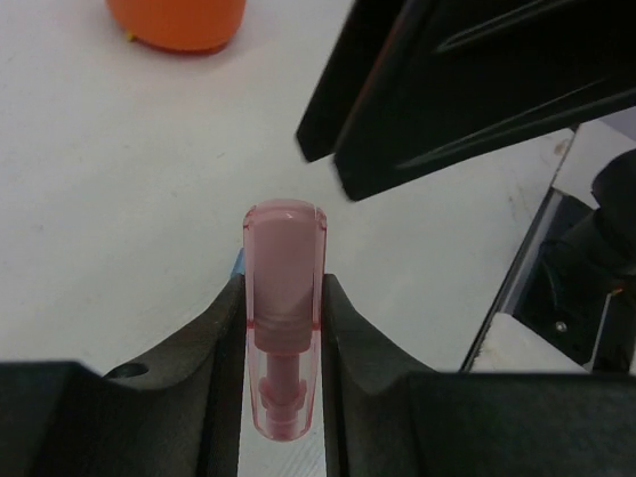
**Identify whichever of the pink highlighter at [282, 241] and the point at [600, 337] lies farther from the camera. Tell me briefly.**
The point at [600, 337] is further away.

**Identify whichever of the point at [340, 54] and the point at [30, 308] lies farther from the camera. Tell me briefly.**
The point at [30, 308] is further away.

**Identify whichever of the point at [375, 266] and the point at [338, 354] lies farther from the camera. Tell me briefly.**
The point at [375, 266] is further away.

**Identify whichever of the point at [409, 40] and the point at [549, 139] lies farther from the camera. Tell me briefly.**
The point at [549, 139] is further away.

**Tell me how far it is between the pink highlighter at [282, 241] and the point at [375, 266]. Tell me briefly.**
approx 10.3 in

